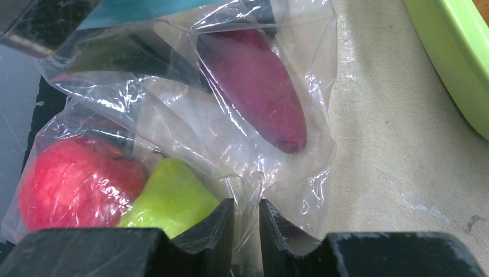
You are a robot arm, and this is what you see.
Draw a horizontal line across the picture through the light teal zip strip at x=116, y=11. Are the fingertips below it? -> Yes.
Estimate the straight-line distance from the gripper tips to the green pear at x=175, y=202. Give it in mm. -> The Euclidean distance from the gripper fingertips to the green pear at x=175, y=202 is 47 mm.
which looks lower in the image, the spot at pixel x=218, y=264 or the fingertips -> In the image, the spot at pixel x=218, y=264 appears lower than the fingertips.
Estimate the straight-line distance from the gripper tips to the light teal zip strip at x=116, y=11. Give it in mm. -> The Euclidean distance from the gripper fingertips to the light teal zip strip at x=116, y=11 is 110 mm.
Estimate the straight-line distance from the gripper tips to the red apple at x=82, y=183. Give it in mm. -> The Euclidean distance from the gripper fingertips to the red apple at x=82, y=183 is 114 mm.
